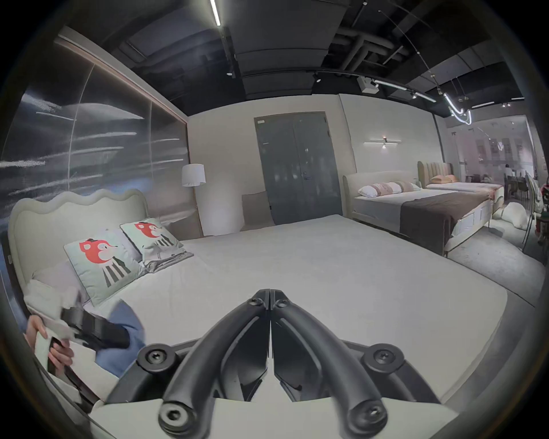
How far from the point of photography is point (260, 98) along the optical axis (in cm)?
266.3

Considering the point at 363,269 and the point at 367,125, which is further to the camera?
the point at 367,125

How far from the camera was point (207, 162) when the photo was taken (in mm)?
2839

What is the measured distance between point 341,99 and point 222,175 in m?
3.023

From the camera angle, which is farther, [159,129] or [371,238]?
[159,129]

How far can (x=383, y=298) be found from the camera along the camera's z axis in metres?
0.335

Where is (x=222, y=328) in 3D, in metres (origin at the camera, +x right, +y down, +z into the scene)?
(-0.025, 0.051, 0.063)

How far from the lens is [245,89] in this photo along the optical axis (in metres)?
2.320

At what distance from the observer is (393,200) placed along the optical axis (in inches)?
69.19

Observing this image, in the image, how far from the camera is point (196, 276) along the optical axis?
666 mm

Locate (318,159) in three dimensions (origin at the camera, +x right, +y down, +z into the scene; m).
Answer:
(0.850, -1.173, 2.924)

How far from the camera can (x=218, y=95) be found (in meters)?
2.611

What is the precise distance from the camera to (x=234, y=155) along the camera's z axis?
2.849 metres

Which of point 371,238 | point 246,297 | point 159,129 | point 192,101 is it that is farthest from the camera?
point 192,101

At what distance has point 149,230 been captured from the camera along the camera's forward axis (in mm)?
1016

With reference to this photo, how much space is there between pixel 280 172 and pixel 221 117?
5.407 feet

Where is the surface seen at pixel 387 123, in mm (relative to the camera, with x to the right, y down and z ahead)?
(2641, -2269, 2774)

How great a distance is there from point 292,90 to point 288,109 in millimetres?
417

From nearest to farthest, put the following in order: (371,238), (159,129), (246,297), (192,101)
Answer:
(246,297)
(371,238)
(159,129)
(192,101)

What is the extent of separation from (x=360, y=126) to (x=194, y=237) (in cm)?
399.6

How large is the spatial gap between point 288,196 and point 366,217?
1451 mm

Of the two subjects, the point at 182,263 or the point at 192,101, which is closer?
the point at 182,263

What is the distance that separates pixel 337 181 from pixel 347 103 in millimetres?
1810
